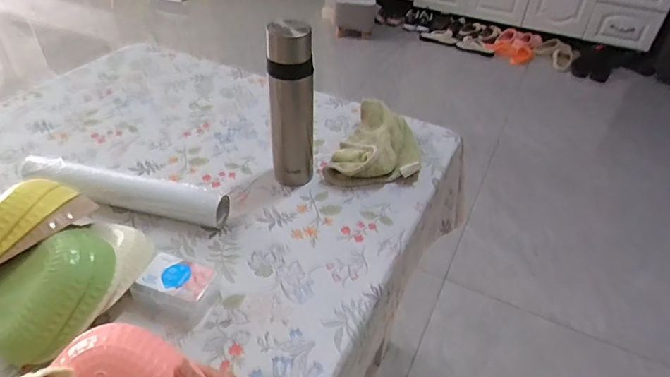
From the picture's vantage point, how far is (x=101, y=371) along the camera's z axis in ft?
1.141

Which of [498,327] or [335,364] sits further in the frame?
[498,327]

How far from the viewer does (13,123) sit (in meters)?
0.797

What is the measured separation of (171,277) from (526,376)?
112.7 centimetres

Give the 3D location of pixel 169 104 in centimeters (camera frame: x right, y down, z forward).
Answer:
(-32.6, -16.6, 88.1)

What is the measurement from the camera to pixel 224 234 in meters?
0.619

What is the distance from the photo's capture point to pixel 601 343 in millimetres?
1331

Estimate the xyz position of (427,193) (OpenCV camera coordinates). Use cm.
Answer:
(14.5, 0.7, 70.2)

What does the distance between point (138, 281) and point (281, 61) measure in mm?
322

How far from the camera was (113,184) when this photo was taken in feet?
2.034

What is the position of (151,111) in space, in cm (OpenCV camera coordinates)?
(-35.0, -14.6, 85.3)

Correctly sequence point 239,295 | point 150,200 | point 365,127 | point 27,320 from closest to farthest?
point 27,320 < point 239,295 < point 150,200 < point 365,127

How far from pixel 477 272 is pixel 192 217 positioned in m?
1.193

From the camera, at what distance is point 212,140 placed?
0.786 m

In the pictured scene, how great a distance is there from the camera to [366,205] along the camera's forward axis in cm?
67.0

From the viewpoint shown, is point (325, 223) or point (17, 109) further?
point (17, 109)

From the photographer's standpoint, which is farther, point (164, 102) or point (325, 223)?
point (164, 102)

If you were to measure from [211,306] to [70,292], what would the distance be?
146 mm

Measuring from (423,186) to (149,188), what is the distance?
408 millimetres

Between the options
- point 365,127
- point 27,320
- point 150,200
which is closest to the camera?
point 27,320

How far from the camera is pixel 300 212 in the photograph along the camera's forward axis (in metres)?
0.658

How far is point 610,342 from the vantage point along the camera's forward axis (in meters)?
1.339

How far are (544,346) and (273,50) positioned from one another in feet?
3.976
